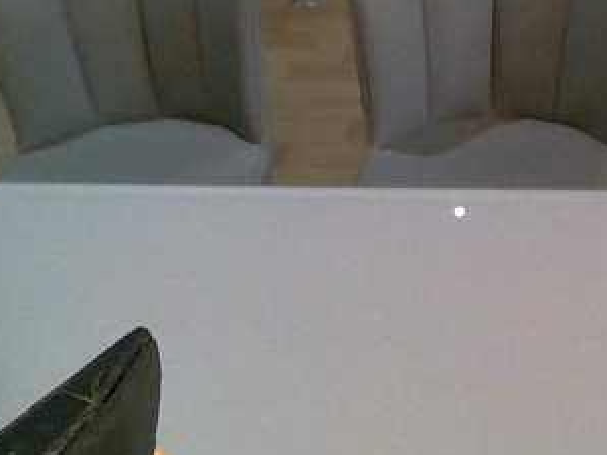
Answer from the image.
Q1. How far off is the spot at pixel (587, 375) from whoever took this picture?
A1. roughly 569 mm

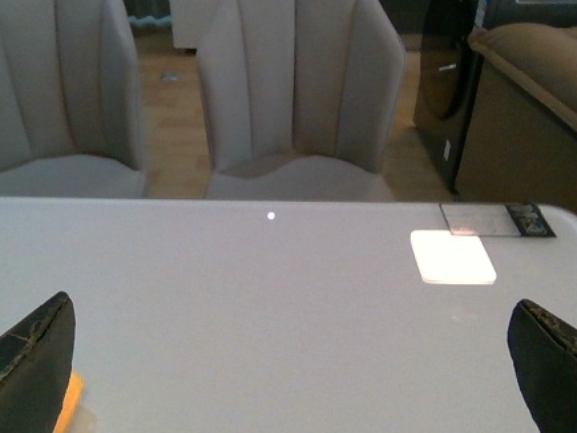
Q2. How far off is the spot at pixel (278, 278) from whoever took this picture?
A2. roughly 652 mm

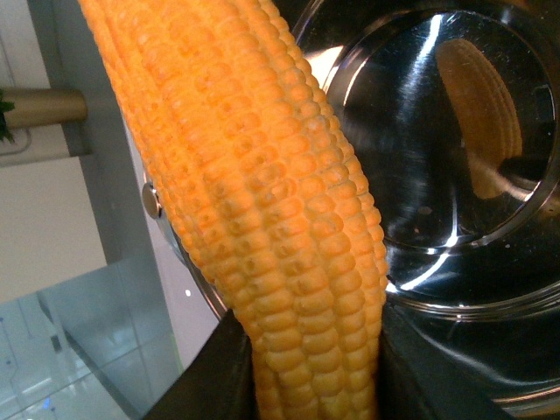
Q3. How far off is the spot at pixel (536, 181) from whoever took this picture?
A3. roughly 168 mm

